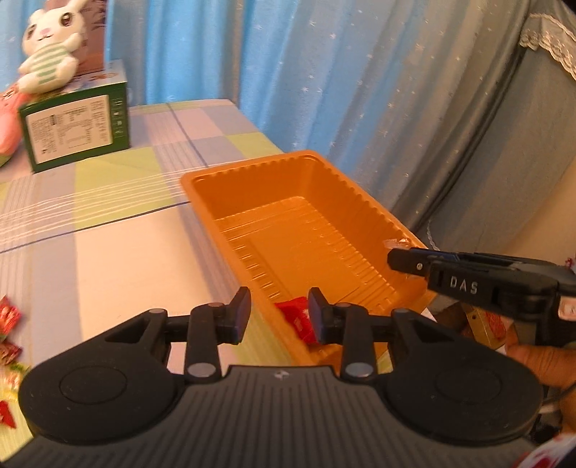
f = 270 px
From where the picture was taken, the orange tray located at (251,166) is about 34.1 centimeters away.
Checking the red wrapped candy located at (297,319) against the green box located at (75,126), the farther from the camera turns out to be the green box.
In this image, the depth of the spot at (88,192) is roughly 32.3 centimeters.
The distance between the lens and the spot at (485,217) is 84.2 centimeters.
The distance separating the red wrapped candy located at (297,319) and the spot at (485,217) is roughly 100.3 centimeters.
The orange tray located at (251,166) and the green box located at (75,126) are 31.3 centimeters apart.
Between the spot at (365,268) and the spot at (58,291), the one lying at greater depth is the spot at (365,268).
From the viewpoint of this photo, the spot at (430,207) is 119.1 centimeters away.
